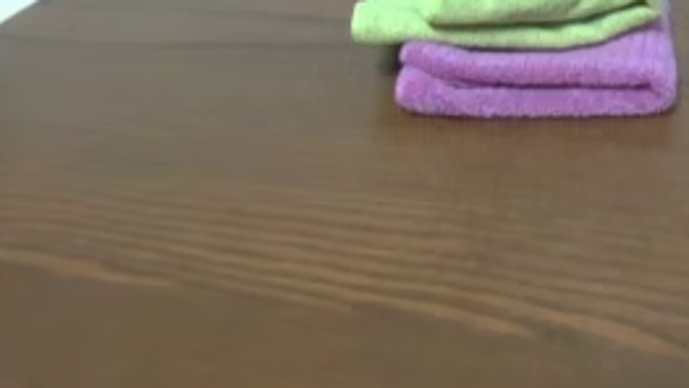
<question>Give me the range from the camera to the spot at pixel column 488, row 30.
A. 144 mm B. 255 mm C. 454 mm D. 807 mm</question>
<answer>C</answer>
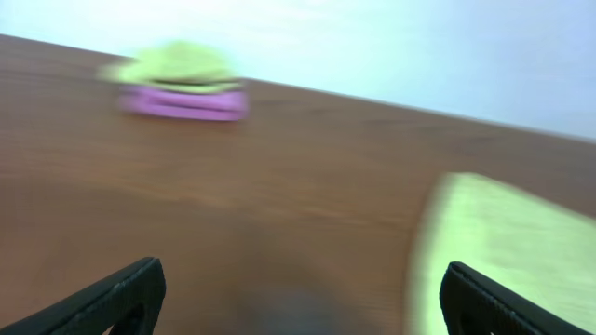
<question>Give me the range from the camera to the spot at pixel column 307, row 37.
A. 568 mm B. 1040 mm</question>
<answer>A</answer>
